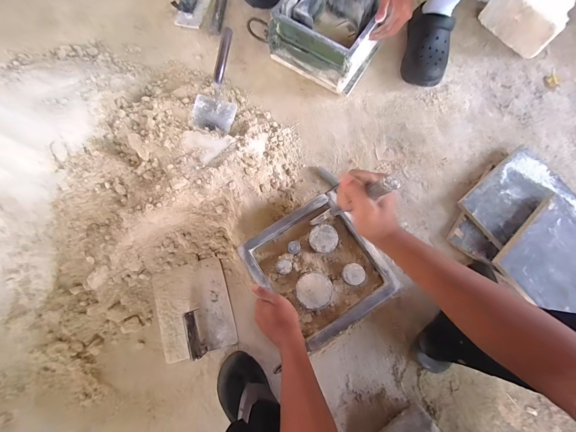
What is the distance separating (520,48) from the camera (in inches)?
29.53

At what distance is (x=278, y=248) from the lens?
0.576m

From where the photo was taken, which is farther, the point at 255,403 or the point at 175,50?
the point at 175,50

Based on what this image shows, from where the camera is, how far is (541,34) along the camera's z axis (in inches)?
27.48

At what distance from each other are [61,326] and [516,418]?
1005 mm

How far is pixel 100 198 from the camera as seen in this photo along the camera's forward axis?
0.622 meters

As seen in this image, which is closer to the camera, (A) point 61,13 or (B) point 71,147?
(B) point 71,147

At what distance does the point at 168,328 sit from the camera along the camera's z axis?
606 millimetres

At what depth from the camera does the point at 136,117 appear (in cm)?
67.4

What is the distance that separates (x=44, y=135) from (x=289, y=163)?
0.549 metres

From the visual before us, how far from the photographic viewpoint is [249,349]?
1.992 feet

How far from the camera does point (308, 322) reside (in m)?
0.530

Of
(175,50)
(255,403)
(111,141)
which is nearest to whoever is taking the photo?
(255,403)

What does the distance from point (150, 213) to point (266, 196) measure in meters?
0.257

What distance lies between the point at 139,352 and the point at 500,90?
45.00 inches

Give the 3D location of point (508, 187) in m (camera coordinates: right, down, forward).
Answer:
(0.543, -0.071, 0.658)

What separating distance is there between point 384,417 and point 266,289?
392 millimetres

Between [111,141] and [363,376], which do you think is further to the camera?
[111,141]

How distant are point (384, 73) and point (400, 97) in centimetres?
8.2

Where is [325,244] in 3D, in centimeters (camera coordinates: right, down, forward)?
(7.6, 5.8, 54.4)

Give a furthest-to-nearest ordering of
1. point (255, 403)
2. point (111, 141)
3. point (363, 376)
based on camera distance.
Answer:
point (111, 141), point (363, 376), point (255, 403)

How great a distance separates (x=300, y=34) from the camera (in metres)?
0.631

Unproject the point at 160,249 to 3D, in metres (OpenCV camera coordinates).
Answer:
(-0.298, 0.078, 0.625)
